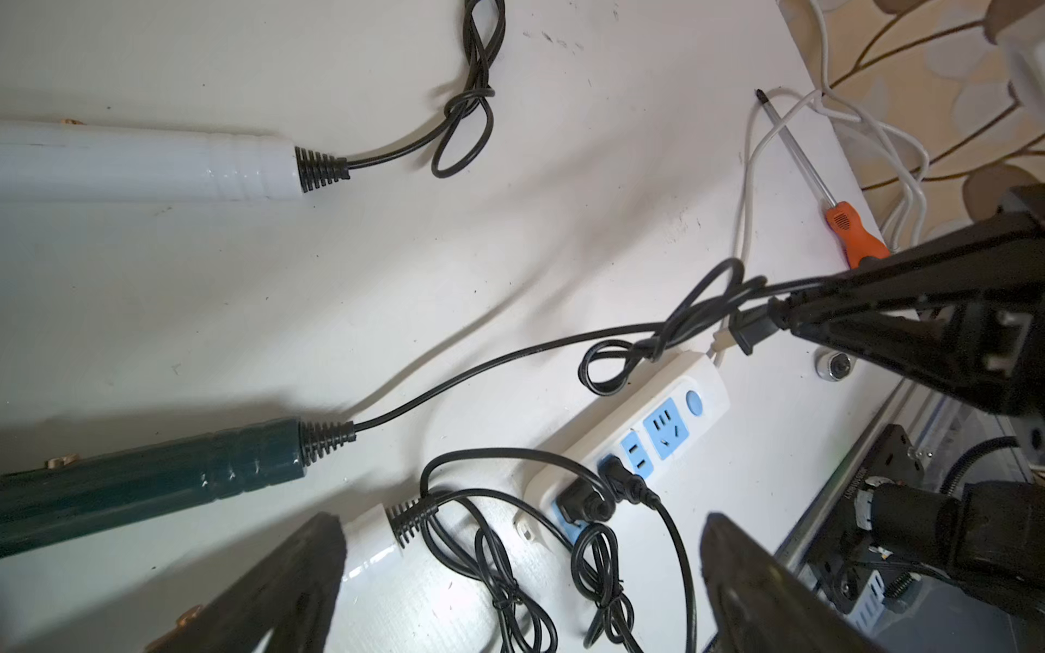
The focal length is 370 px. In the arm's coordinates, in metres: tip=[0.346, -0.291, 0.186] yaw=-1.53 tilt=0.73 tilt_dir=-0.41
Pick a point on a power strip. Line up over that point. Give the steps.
Power strip: pixel (669, 413)
Going straight down, the gripper lands at: (432, 446)
Error right in the picture ≈ 0.175 m
Error up in the picture ≈ 0.019 m
Picture right, in the arm's axes = (cos(yaw), sin(yaw)) = (cos(-1.53), sin(-1.53)) = (0.041, -0.999)
Picture up, in the arm's axes = (-sin(yaw), cos(yaw)) = (0.999, 0.041)
Move = error right × picture right + error up × picture up = 0.175 × (0.041, -0.999) + 0.019 × (0.999, 0.041) = (0.026, -0.174) m
New position = tip + move = (0.346, -0.291) + (0.026, -0.174) = (0.372, -0.465) m
Length of the move = √(0.026² + (-0.174)²) = 0.176 m
Already lined up (within 0.02 m)? 0.176 ≥ 0.02, so no
